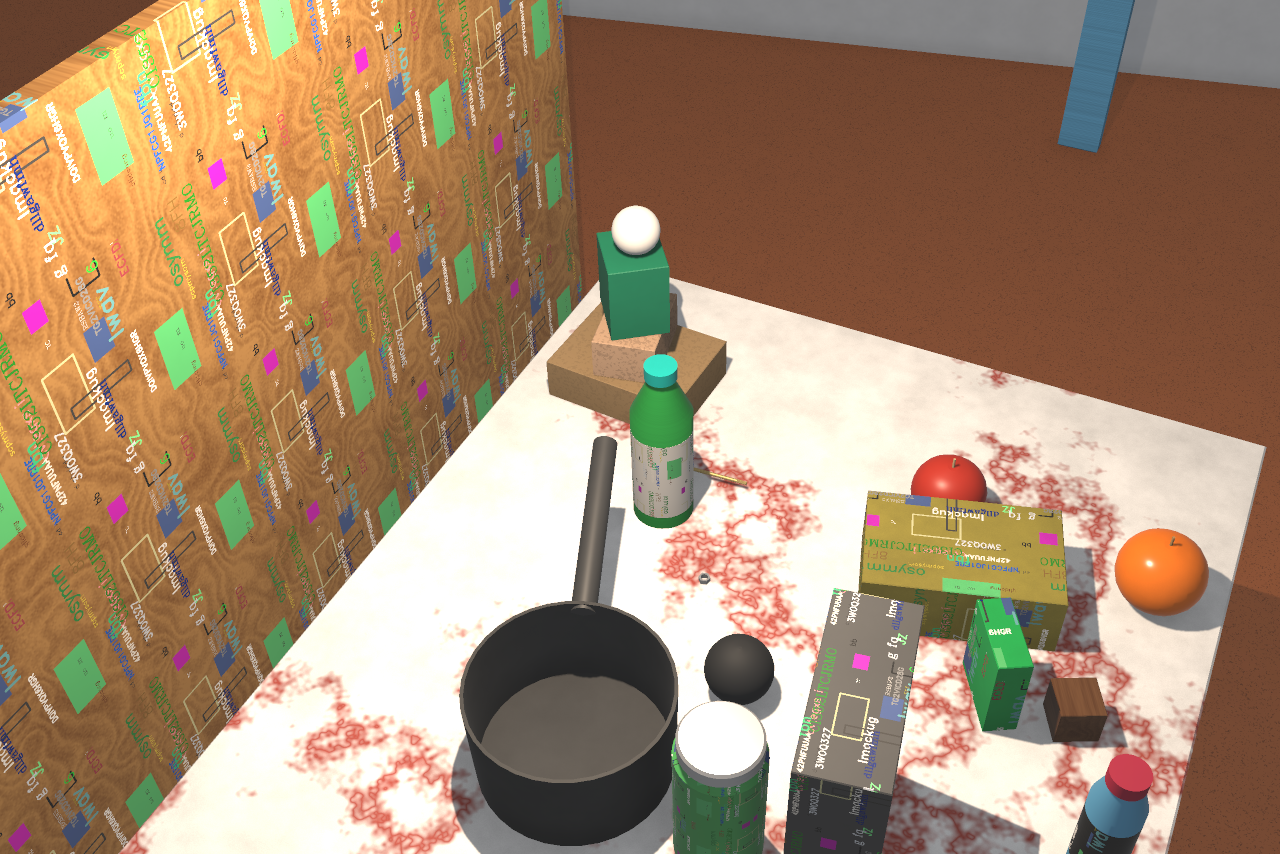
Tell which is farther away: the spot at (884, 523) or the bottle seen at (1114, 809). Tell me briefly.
Farther: the spot at (884, 523)
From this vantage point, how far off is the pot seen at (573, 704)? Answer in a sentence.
I'd say 1.153 metres.
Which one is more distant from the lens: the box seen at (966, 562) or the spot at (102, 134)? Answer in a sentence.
The box seen at (966, 562) is more distant.
